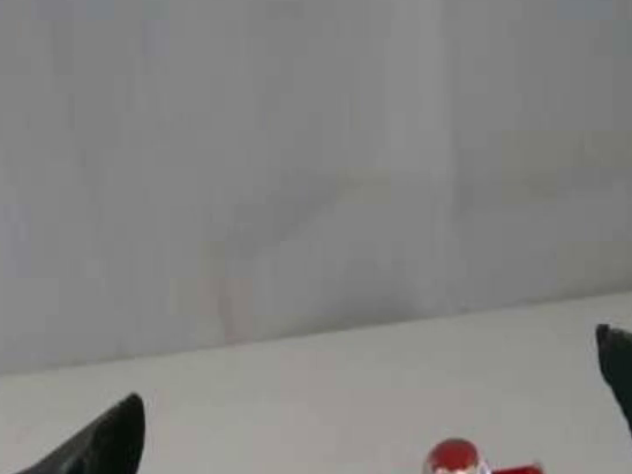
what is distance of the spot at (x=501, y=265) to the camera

49 cm

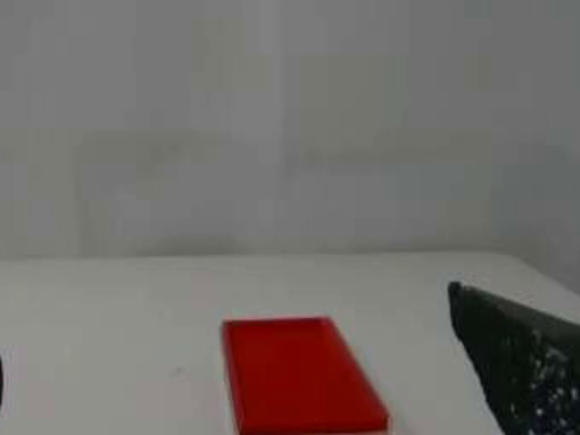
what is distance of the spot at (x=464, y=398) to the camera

38 cm

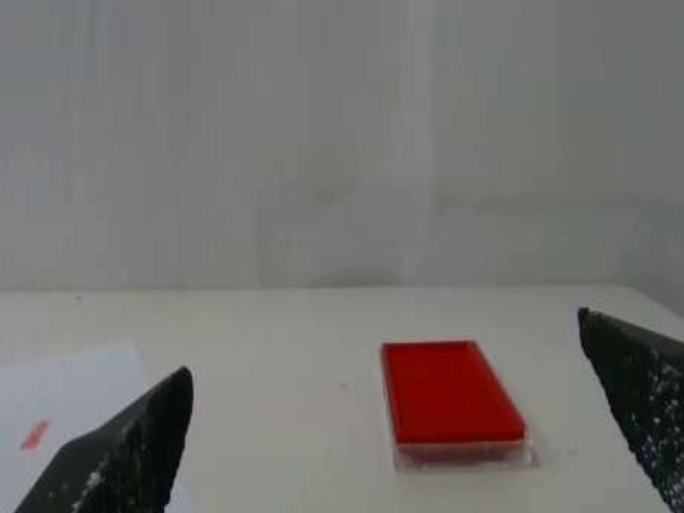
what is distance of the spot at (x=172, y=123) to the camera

58 cm

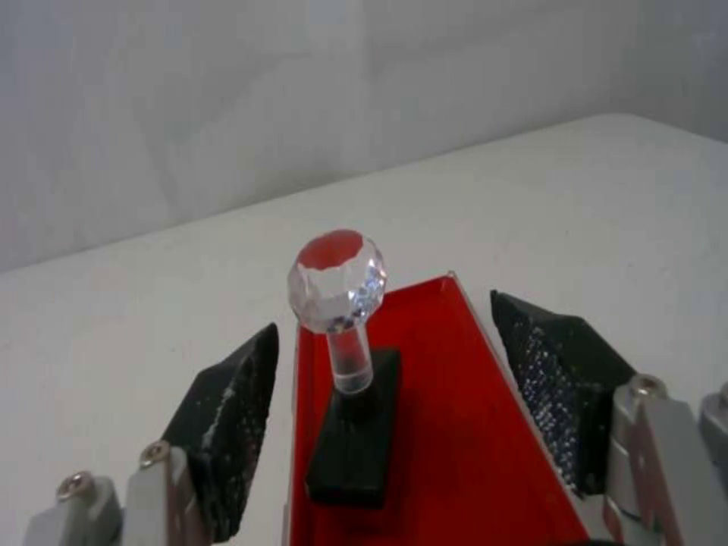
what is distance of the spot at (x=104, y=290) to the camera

30 cm

